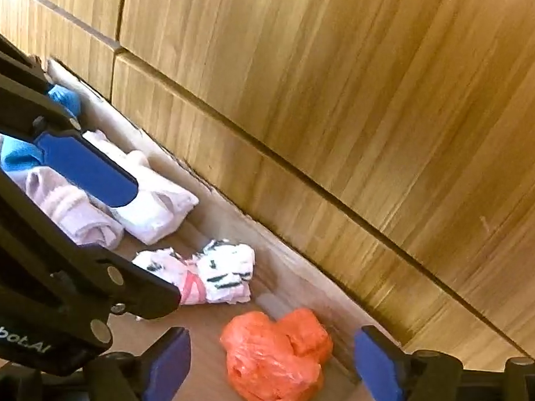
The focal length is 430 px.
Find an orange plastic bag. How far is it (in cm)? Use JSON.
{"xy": [274, 360], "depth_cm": 17.5}
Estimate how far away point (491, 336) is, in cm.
17.6
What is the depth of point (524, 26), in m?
0.112
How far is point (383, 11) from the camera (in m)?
0.139
